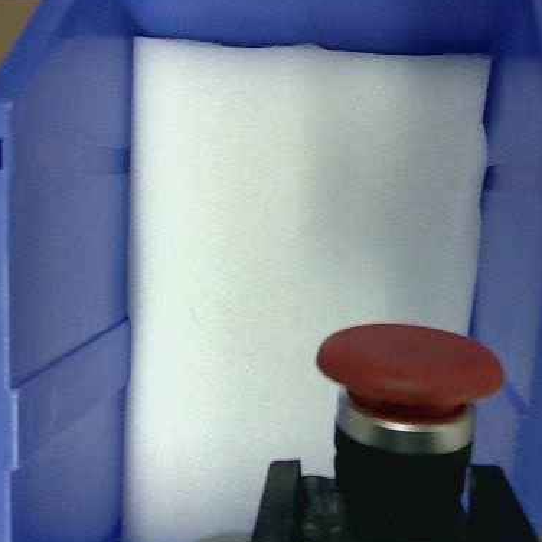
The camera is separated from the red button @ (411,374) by 14.5 cm.
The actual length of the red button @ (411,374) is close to 4.2 cm.
